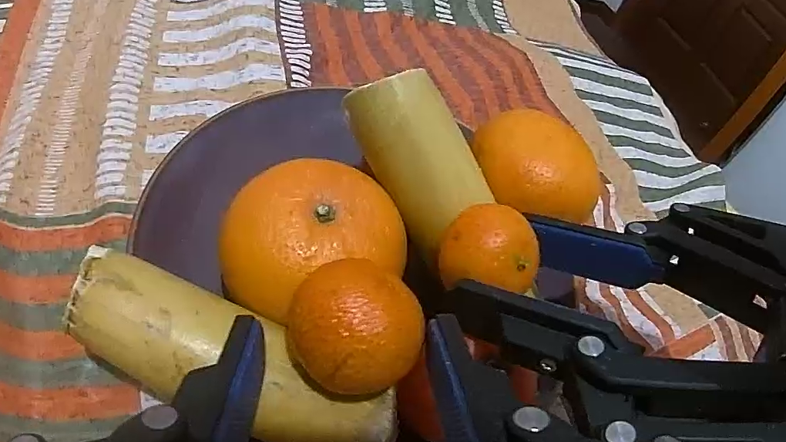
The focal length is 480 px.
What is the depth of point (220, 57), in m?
0.26
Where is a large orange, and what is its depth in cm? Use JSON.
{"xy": [314, 225], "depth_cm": 15.0}
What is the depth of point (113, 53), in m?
0.25
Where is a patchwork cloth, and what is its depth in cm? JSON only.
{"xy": [39, 96], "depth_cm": 22.1}
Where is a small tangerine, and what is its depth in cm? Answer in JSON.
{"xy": [354, 326], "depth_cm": 11.2}
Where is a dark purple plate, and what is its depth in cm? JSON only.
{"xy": [225, 140], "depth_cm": 21.4}
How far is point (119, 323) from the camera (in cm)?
12.1
